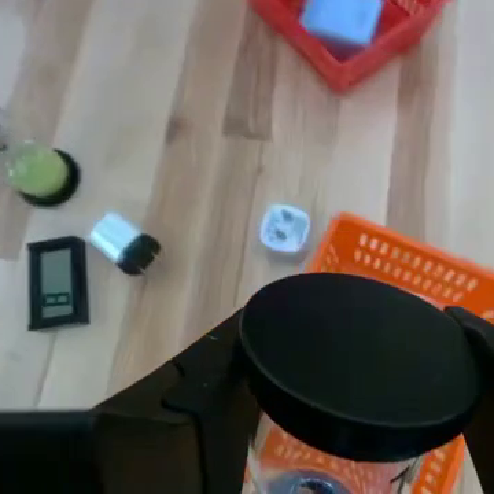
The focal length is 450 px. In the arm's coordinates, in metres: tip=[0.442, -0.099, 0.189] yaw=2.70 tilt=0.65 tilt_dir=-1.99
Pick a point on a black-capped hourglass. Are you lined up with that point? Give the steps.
Black-capped hourglass: at (358, 360)
Where the gripper would land if lowered vertically: (353, 326)
Offset right in the picture: about -0.001 m
Offset up in the picture: about -0.009 m
Picture right, in the arm's axes = (cos(yaw), sin(yaw)) = (cos(2.70), sin(2.70)) = (-0.904, 0.427)
Picture up, in the arm's axes = (-sin(yaw), cos(yaw)) = (-0.427, -0.904)
Move = offset right * picture right + offset up * picture up = -0.001 * (-0.904, 0.427) + (-0.009) * (-0.427, -0.904) = (0.005, 0.008) m
Target = tip + move = (0.442, -0.099) + (0.005, 0.008) = (0.447, -0.091) m
Distance to move = sqrt(0.005^2 + 0.008^2) = 0.009 m
Lined up (within 0.02 m)? 0.009 < 0.02, so yes
